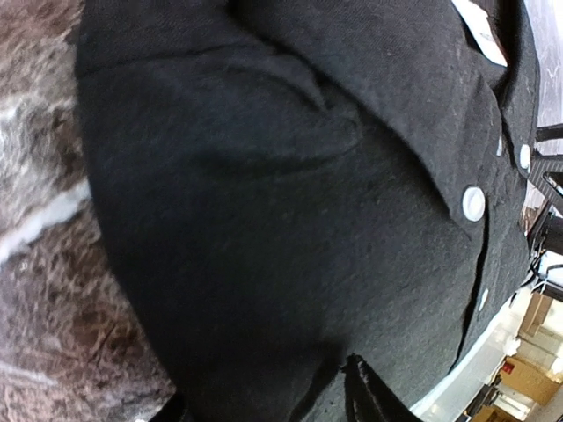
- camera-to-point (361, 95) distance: 2 inches
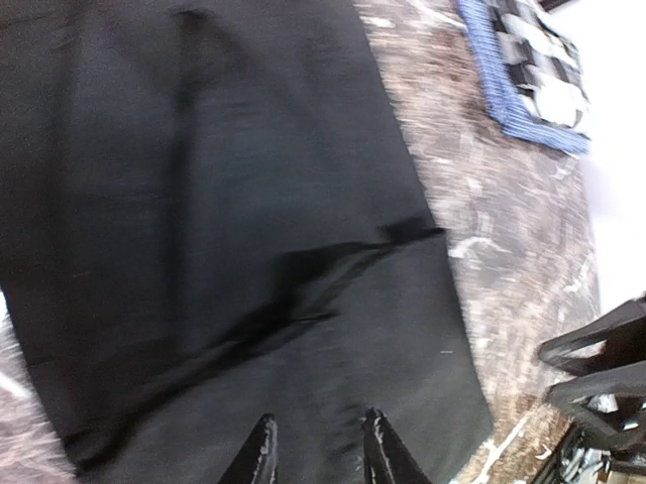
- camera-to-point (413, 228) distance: 9 inches
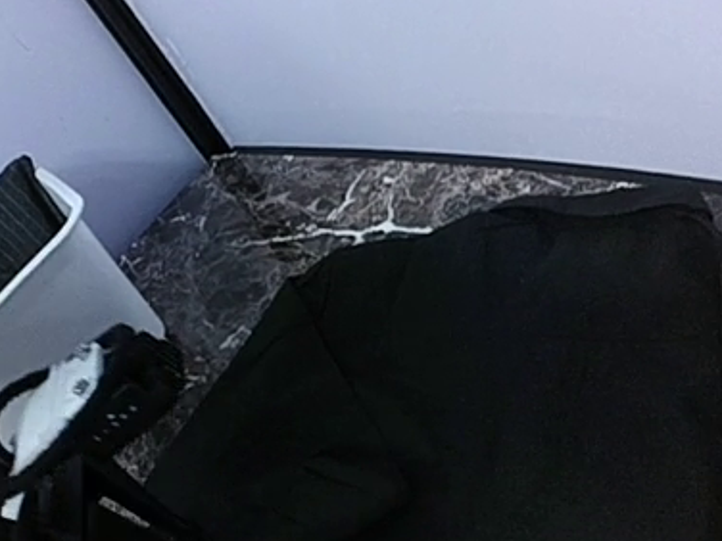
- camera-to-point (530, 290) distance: 17 inches
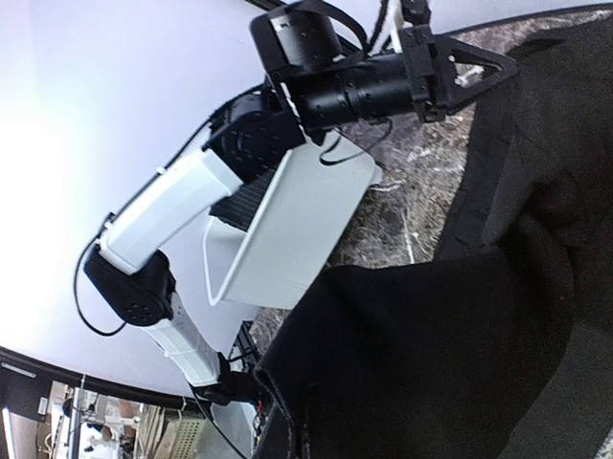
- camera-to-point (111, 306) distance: 13 inches
